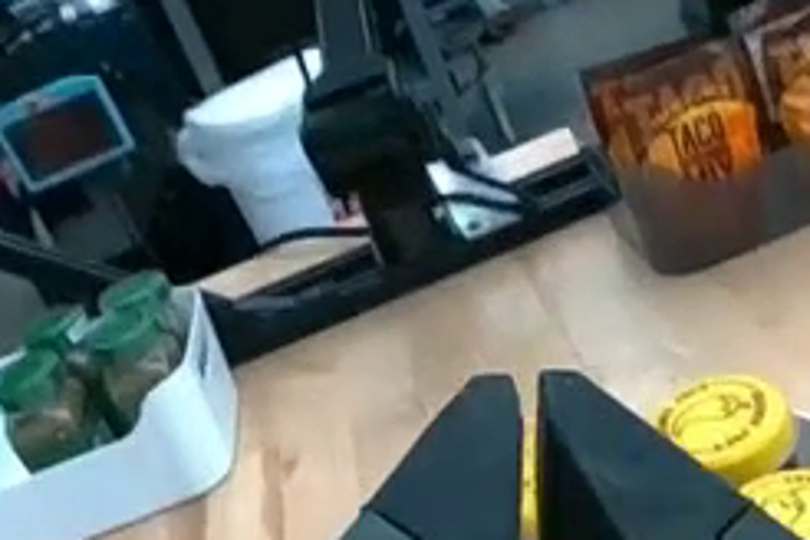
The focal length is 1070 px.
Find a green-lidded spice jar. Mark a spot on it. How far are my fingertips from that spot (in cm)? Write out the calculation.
Where the fingertips would meet: at (522, 412), depth ~ 10.9 cm
Green-lidded spice jar: at (34, 390), depth ~ 61.1 cm
Forward = object depth - fingertip depth = 61.1 - 10.9 = 50.2 cm
Right of the fingertips ~ -23.0 cm
Down from the fingertips ~ 7.3 cm
Distance = sqrt(forward**2 + right**2 + down**2) = sqrt(50.2**2 + (-23.0)**2 + 7.3**2) = 55.7 cm
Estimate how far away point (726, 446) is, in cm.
34.1
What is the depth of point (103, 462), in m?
0.632
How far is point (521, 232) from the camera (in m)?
0.781
